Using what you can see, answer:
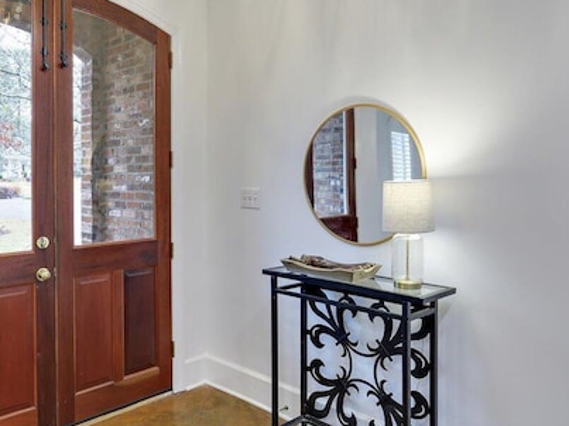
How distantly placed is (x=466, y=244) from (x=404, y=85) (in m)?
0.79

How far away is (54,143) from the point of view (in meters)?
2.50

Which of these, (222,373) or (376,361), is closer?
(376,361)

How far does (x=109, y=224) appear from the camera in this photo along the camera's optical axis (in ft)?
9.29

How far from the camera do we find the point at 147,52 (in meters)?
2.95

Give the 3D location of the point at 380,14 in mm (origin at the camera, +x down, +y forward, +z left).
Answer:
(-985, 2423, -470)

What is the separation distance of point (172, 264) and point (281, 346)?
87 cm

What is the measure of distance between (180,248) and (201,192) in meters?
0.41

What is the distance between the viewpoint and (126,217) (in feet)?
9.59

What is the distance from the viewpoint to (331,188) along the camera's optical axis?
2635 millimetres

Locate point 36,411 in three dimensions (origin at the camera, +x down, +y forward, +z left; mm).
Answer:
(1047, 2535, 1316)

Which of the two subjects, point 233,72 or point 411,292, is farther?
point 233,72

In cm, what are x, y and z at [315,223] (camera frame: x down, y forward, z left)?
(5, 274, -16)

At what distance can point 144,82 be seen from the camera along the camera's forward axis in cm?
295

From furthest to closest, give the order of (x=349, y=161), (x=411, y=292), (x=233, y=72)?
1. (x=233, y=72)
2. (x=349, y=161)
3. (x=411, y=292)

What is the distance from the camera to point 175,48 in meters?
3.08

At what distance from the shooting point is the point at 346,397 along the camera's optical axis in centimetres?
265

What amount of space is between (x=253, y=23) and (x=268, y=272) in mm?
1553

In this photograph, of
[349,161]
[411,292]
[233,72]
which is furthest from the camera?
[233,72]

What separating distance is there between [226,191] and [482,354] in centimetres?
174

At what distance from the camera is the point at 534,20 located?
6.52 feet

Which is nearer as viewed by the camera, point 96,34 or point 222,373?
point 96,34

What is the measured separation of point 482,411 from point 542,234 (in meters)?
0.80
